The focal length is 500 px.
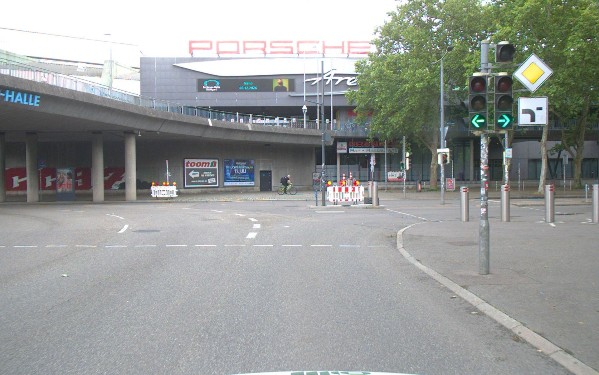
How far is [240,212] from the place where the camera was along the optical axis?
84.1ft

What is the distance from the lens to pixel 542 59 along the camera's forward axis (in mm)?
7676

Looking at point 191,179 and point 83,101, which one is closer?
point 83,101

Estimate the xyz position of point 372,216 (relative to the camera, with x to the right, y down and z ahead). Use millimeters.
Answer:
(3090, 1394, 22808)

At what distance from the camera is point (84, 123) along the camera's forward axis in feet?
113

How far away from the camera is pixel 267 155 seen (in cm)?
5442

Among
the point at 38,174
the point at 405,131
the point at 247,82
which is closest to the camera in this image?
the point at 38,174

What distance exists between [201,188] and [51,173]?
45.9 feet

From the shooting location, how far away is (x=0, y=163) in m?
38.9

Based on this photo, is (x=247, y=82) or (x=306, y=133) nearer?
(x=306, y=133)

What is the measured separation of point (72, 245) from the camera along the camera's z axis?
39.8 feet

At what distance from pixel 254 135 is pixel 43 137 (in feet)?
59.3

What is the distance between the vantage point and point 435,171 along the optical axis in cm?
4852

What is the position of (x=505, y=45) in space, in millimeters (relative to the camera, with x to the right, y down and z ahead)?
(3105, -2040, 7764)

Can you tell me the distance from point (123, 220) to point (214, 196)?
80.8 ft

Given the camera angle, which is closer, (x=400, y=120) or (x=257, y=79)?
(x=400, y=120)

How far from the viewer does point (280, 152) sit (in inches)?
2186

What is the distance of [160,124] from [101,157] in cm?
513

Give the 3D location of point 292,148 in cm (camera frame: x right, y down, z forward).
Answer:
(-134, -386, 5649)

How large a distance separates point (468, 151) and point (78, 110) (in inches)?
1721

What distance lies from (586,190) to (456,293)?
47.5 meters

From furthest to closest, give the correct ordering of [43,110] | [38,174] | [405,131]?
[405,131]
[38,174]
[43,110]

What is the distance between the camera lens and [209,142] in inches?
1977
